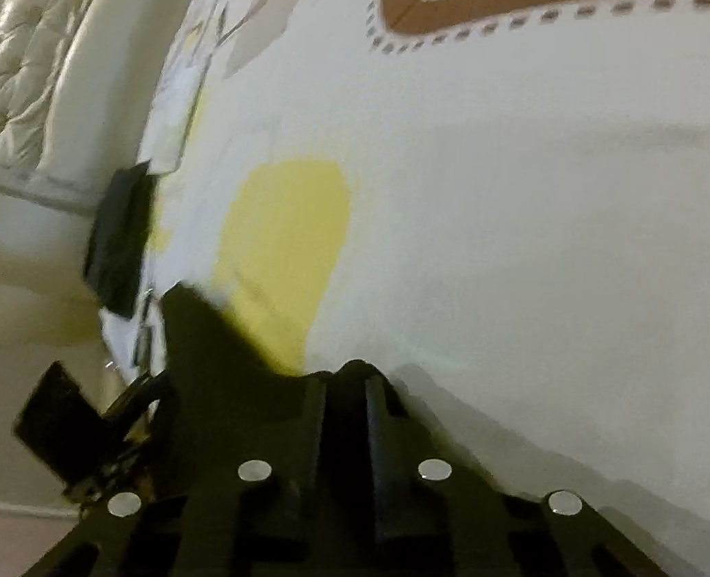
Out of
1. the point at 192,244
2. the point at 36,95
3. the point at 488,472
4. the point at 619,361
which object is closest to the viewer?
the point at 619,361

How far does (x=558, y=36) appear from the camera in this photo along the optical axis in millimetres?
106

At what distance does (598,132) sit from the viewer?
3.79 inches

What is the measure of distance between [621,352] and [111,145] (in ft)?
3.425

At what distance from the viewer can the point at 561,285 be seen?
0.104 m

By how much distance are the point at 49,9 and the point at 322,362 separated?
1.160 metres

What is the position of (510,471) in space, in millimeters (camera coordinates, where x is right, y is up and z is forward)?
(45, -53, 107)

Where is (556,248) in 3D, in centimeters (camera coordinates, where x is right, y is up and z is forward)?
(5.5, 1.1, 10.6)

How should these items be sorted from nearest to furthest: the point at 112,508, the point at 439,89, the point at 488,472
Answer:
the point at 112,508, the point at 488,472, the point at 439,89

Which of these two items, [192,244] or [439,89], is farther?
[192,244]

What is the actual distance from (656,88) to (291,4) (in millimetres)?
322

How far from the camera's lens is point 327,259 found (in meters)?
0.197

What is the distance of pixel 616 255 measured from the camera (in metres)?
0.091

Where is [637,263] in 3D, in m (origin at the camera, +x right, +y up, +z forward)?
(0.069, 0.006, 0.086)

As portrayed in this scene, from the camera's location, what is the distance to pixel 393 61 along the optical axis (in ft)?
0.575

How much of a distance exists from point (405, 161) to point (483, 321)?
74mm

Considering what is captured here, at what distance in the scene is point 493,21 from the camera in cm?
12.8

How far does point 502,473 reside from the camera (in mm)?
109

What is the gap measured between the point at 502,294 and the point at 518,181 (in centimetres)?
3.5

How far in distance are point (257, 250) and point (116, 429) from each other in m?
0.248

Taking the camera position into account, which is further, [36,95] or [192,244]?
[36,95]

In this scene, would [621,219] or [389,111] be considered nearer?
[621,219]

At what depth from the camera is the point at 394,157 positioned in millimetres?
167
